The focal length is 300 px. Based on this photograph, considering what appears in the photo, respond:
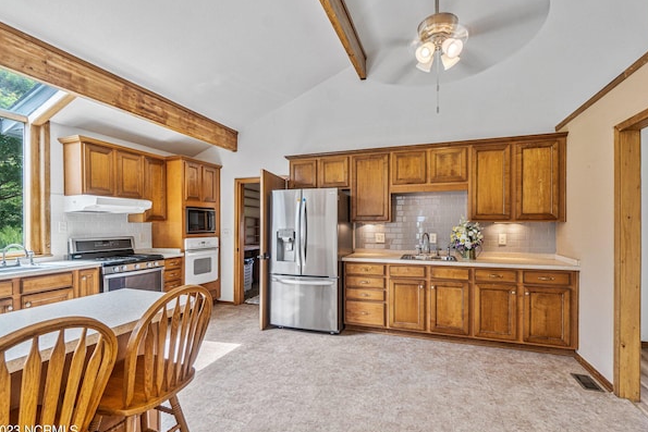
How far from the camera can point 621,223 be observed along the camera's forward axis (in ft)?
7.38

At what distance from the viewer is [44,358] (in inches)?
44.7

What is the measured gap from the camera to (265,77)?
13.0 feet

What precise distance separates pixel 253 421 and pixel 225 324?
2087 millimetres

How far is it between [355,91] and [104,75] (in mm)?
2955

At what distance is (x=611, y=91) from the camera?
7.88 feet

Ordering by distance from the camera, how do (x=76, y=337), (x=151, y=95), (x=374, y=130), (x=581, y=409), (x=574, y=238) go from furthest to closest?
(x=374, y=130) > (x=151, y=95) > (x=574, y=238) > (x=581, y=409) > (x=76, y=337)

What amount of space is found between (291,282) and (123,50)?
2.88m

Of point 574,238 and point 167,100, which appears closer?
point 574,238

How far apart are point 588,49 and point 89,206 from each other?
19.1ft

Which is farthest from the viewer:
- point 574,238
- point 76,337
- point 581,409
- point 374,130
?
point 374,130

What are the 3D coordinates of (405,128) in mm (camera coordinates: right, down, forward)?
(1119, -1184, 4144)

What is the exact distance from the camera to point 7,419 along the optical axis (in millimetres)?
867

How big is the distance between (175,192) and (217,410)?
322 cm

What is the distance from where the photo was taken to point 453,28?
9.00 ft

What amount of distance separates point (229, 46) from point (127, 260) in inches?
107

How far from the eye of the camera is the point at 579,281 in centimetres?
288

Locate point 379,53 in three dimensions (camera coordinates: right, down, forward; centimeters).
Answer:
(74, -215, 406)

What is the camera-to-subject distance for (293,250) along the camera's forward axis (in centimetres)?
375

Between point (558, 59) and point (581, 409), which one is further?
point (558, 59)

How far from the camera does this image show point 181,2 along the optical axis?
2.57 m

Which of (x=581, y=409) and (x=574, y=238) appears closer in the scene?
(x=581, y=409)

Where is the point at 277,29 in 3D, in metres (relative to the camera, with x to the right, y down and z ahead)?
(-0.49, -1.95, 3.22)
